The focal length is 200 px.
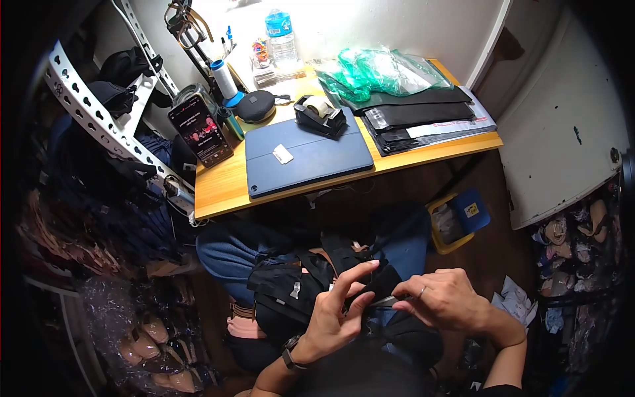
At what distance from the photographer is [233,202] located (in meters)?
0.36

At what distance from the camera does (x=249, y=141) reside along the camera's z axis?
40.5 centimetres

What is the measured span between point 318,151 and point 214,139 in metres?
0.22

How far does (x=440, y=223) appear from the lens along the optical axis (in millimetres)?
711

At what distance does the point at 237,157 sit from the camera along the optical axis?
1.321 feet

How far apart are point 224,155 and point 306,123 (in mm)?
190

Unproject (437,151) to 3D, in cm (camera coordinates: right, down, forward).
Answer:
(24.8, -10.8, 39.1)

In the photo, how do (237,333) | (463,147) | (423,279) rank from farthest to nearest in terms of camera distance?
(463,147)
(237,333)
(423,279)

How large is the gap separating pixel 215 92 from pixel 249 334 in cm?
58.3

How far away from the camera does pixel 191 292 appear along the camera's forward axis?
3.101 ft

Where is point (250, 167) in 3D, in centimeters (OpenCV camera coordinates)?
(-14.6, -6.4, 37.6)

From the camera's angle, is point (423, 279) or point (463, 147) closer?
point (423, 279)

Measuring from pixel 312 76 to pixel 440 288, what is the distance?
56.7 centimetres

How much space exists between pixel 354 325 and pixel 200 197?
37.6 cm

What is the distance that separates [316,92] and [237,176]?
0.943 ft

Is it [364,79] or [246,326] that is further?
[364,79]

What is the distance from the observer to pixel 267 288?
0.975 feet

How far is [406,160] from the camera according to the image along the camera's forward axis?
381 mm

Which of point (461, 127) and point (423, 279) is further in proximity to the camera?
point (461, 127)

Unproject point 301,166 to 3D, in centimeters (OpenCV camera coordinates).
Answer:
(-4.3, -6.3, 36.8)

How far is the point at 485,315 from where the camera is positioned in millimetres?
164

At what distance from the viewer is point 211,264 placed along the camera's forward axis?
0.40 metres

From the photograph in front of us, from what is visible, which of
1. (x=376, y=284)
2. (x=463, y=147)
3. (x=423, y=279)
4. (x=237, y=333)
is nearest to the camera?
(x=423, y=279)
